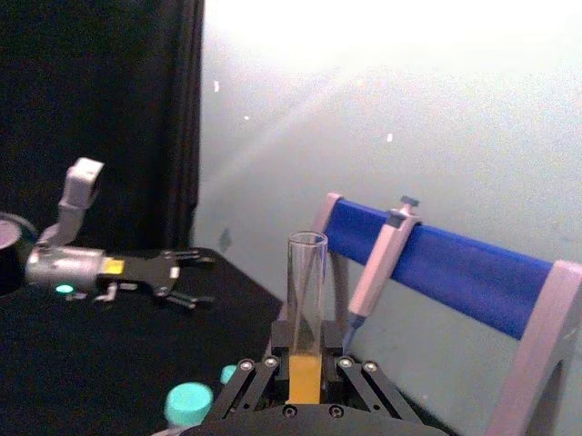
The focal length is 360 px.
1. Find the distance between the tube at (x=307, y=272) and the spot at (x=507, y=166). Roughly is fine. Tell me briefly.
Just about 37 centimetres.
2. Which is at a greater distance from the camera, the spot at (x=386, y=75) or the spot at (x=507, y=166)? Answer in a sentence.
The spot at (x=386, y=75) is deeper.
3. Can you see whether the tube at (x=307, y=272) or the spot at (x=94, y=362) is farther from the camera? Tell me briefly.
the spot at (x=94, y=362)
